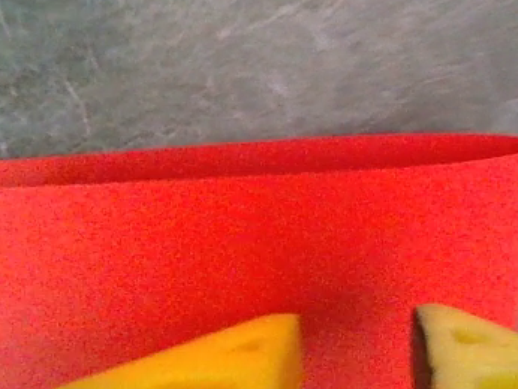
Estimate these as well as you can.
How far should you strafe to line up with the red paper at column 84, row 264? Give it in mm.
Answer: To line the gripper up with the red paper at column 84, row 264, it needs to move 38 millimetres left.
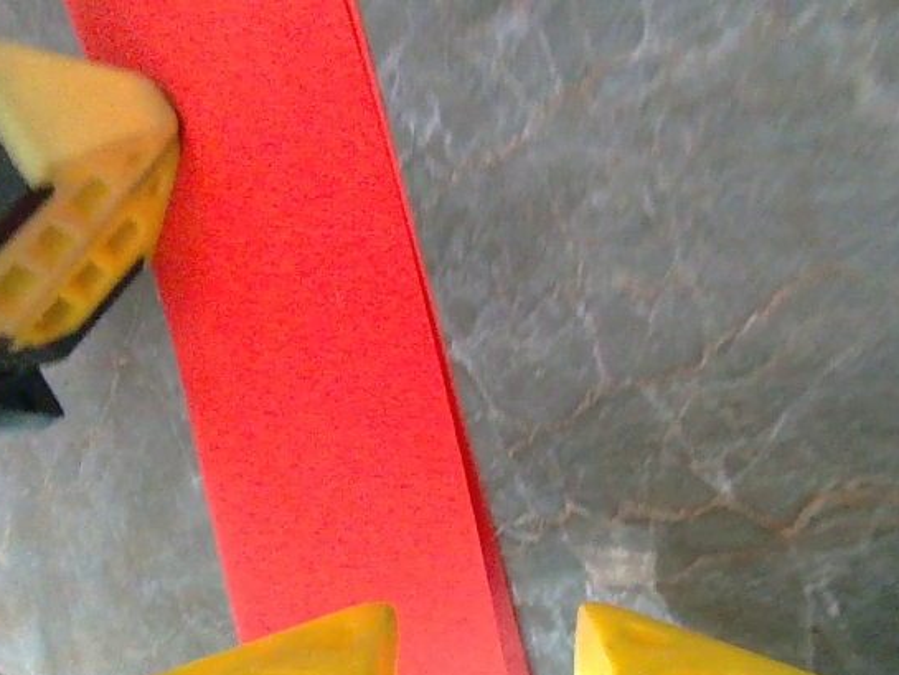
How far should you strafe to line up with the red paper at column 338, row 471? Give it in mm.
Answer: To line the gripper up with the red paper at column 338, row 471, it needs to move 33 millimetres left.
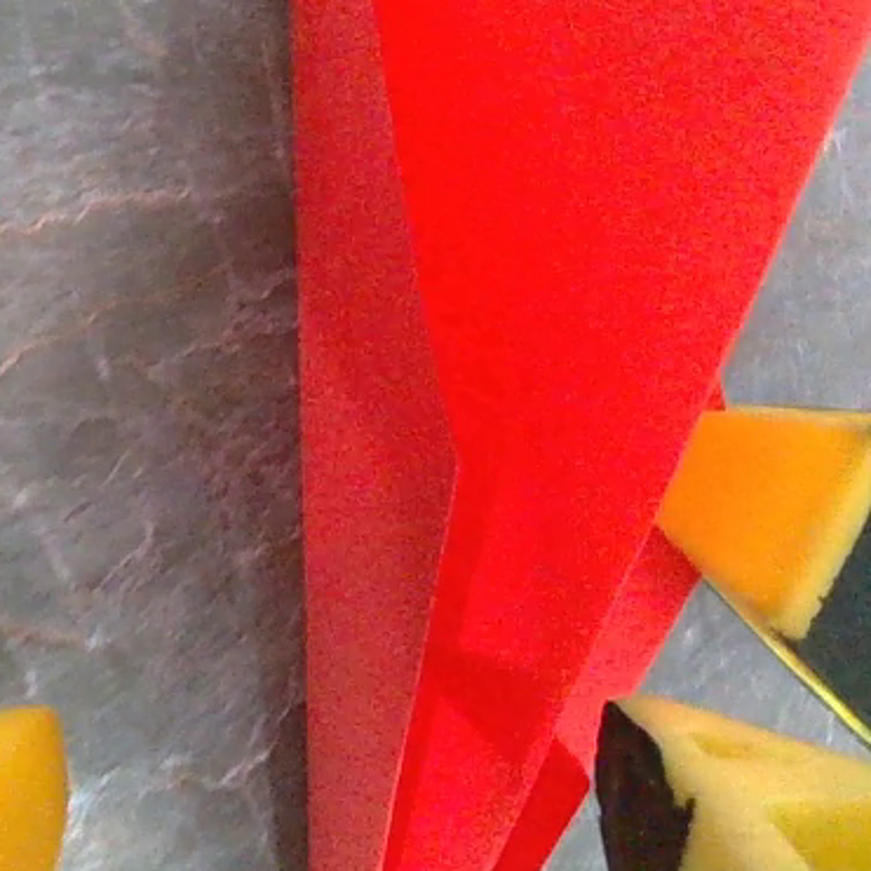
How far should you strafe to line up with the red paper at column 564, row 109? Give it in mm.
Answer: To line the gripper up with the red paper at column 564, row 109, it needs to move 28 millimetres right.
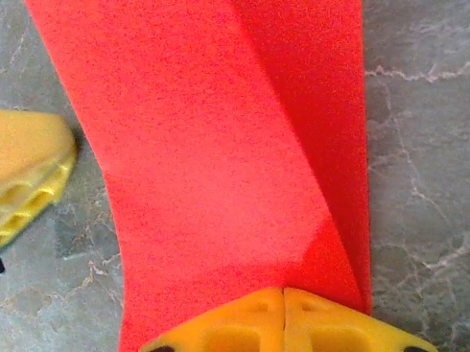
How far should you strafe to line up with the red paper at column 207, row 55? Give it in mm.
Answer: To line the gripper up with the red paper at column 207, row 55, it needs to move 20 millimetres left.
